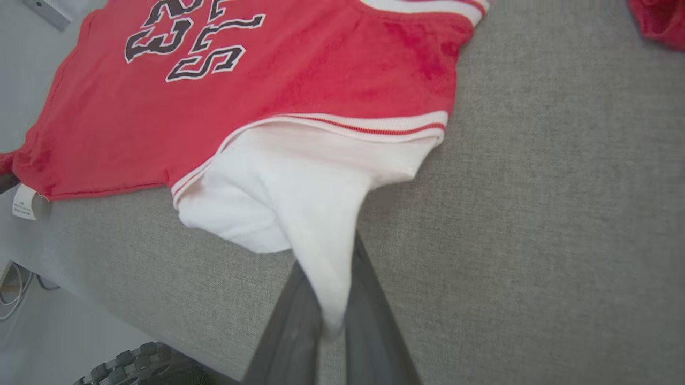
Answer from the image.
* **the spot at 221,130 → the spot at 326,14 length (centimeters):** 9.9
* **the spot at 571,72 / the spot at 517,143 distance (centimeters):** 4.2
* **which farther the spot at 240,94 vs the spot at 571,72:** spot at 240,94
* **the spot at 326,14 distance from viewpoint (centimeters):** 16.6
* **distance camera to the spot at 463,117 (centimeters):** 12.6
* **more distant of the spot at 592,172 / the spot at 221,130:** spot at 221,130
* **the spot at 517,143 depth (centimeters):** 11.6
